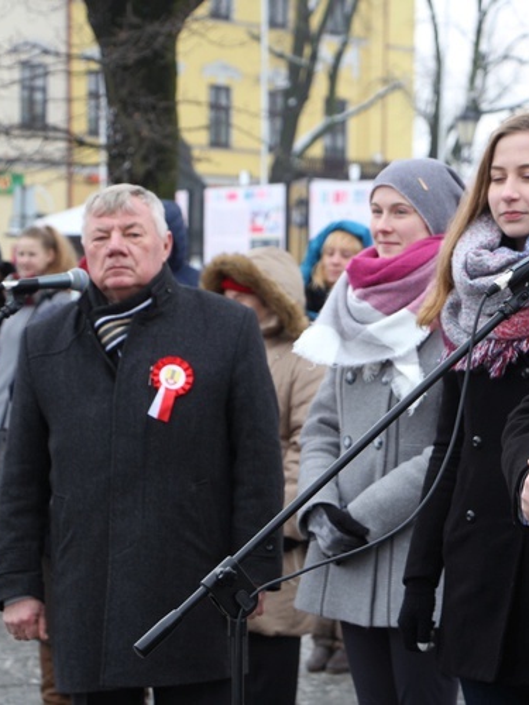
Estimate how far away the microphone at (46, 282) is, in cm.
430.5
